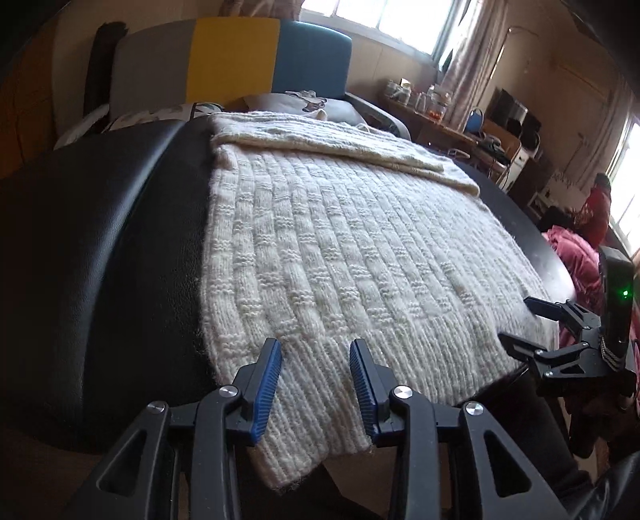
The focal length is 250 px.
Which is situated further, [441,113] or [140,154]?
[441,113]

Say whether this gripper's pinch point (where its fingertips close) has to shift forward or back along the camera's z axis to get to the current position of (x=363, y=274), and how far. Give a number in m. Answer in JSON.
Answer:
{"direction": "forward", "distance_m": 0.038}

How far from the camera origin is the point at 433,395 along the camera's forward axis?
12.2cm

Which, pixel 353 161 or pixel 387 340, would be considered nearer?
pixel 387 340

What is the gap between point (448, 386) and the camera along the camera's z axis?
12.7 cm

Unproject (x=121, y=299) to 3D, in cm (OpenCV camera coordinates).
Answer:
(-12.8, 1.3, 12.5)

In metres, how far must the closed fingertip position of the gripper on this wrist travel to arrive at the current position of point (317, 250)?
0.070

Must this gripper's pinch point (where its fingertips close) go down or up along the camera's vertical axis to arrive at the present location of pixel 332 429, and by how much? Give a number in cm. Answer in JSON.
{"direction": "down", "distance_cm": 3.8}

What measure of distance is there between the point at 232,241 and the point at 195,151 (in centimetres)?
20.6

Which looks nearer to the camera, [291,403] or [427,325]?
[291,403]

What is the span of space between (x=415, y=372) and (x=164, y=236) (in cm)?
20.0

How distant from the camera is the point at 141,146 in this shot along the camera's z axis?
0.276m

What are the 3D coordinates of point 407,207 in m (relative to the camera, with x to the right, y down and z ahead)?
(0.103, -0.081, 0.255)

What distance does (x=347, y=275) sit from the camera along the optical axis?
16.2cm

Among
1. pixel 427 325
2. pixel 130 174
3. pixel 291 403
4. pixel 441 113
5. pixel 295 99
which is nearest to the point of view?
pixel 291 403

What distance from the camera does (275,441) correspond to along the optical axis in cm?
9.3

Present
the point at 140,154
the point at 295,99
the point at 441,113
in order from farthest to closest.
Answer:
the point at 441,113, the point at 295,99, the point at 140,154

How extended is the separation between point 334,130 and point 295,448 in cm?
40.8

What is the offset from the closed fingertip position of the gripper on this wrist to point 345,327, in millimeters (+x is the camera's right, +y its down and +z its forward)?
(17, -7, 7)

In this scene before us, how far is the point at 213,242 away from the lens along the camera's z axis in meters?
0.154

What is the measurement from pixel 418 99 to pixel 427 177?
3.984 ft

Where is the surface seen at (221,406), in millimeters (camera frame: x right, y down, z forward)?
(-30, 41, 68)

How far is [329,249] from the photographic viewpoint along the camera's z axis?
0.579ft

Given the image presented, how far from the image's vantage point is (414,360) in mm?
133

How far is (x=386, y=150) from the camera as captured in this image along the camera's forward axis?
0.333m

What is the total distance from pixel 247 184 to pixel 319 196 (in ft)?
0.219

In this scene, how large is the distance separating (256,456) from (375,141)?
442 mm
